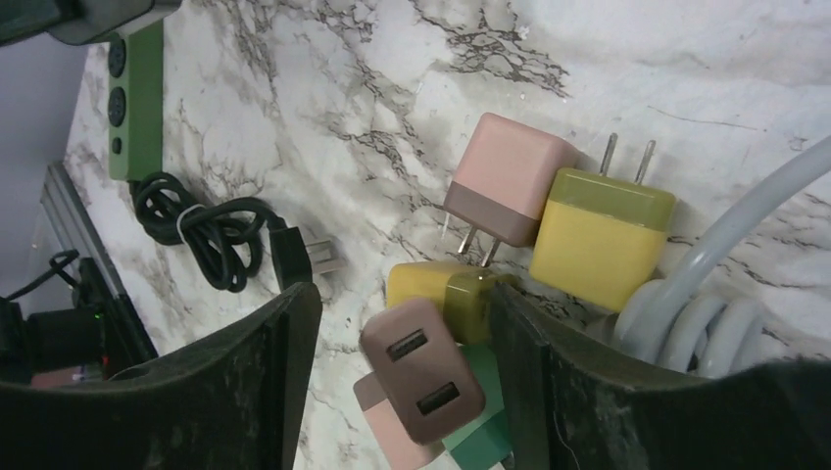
Moving the green power strip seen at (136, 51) over to the pink charger seen at (514, 157) requires a horizontal shift in the frame to the right.
Direction to move the gripper sideways, toward the yellow charger seen at (604, 227): right.
Vertical direction in the photo, the pink charger seen at (514, 157) to the green power strip: up.
The way the yellow charger seen at (604, 227) must go, vertically in the frame, to land at the green power strip is up.
Pushing the pink charger seen at (514, 157) to the green power strip moves it, in depth from the camera, farther
